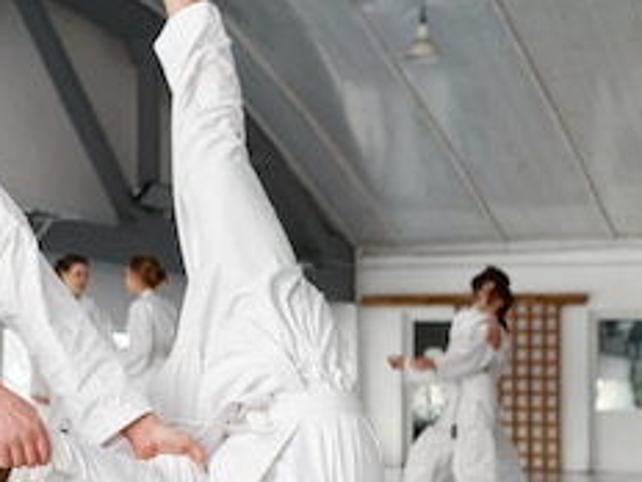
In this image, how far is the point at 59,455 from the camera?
7.74ft

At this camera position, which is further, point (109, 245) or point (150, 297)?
point (109, 245)

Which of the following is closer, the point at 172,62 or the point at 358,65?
the point at 172,62

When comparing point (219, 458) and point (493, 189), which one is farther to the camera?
point (493, 189)

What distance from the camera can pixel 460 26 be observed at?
12.3 meters

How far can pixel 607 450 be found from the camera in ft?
52.0

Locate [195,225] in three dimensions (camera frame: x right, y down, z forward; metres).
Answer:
(-0.25, -0.03, 2.82)

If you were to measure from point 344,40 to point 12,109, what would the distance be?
3066mm

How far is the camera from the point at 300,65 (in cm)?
1338

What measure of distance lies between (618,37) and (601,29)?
0.17 m

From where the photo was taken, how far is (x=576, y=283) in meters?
15.9

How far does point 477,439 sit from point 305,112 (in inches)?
287

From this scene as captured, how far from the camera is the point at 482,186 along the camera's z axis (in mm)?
14888

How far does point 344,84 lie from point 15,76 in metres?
3.03

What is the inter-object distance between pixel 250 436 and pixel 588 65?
10.4 metres

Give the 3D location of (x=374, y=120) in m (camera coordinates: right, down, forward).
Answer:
(0.51, -1.14, 14.01)

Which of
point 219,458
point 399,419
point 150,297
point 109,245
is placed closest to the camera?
point 219,458

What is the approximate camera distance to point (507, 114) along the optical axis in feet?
44.1

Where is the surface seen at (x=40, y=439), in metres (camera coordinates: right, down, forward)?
(-0.42, 0.29, 2.08)

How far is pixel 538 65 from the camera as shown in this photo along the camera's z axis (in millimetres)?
12600

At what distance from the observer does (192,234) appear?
2.84 meters

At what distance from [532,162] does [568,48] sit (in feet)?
6.70

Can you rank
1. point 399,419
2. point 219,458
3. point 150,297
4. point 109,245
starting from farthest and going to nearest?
point 399,419, point 109,245, point 150,297, point 219,458
